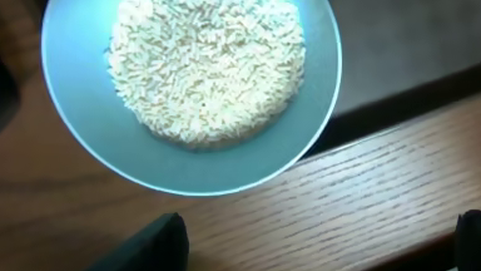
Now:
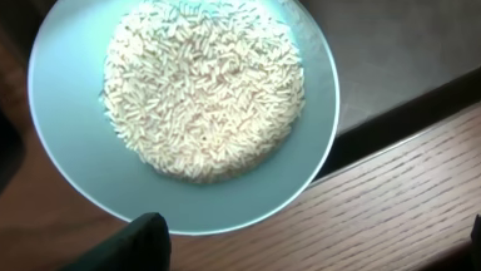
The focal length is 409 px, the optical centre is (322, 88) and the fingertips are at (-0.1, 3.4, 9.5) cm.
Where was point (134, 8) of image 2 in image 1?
out of view
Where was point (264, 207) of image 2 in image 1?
[251, 177]
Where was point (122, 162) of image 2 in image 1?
[120, 120]
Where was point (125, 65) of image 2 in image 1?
[133, 26]
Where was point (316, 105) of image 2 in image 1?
[313, 85]
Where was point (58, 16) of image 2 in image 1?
out of view
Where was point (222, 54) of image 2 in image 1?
[229, 25]
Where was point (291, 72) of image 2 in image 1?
[293, 50]
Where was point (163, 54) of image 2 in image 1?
[172, 19]
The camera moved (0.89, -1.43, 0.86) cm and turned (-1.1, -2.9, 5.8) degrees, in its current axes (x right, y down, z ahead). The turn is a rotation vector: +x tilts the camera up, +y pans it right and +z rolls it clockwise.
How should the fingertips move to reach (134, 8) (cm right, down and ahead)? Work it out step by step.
Match in image 1: out of view, so can't triangulate
Estimated depth ≈ 18.4 cm
Right of the camera = (x − centre x) × depth / focal length = (134 − 322) × 18.4 / 409 = -8.5 cm
Down from the camera = (y − centre y) × depth / focal length = (8 − 88) × 18.4 / 409 = -3.6 cm
From the fingertips = (right, down, depth) − fingertips = (-8.5, -3.6, 18.4) − (-0.1, 3.4, 9.5) = (-8.4, -7.0, 8.9) cm
Between the fingers? no
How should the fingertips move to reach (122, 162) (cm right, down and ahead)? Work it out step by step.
Match in image 1: (120, 120)
Lens distortion: small
Without the rotation = (120, 120) rotated by (1.1, 2.9, -5.8) degrees = (149, 130)
Disparity in y = 130 − 162 = -32 px
Pixels from centre = 130 − 88 = 42 px
Depth = (focal length × move down − pixels from centre × move ahead) / disparity = (409 × (-1.43) − 42 × 0.86) / (-32) = (-584.87 − 36.12) / (-32) = -620.99 / (-32) = 19.4 cm
Right of the camera = (x − centre x) × depth / focal length = (122 − 322) × 19.4 / 409 = -9.5 cm
Down from the camera = (y − centre y) × depth / focal length = (162 − 88) × 19.4 / 409 = 3.5 cm
From the fingertips = (right, down, depth) − fingertips = (-9.5, 3.5, 19.4) − (-0.1, 3.4, 9.5) = (-9.4, 0.1, 9.9) cm
Between the fingers? no
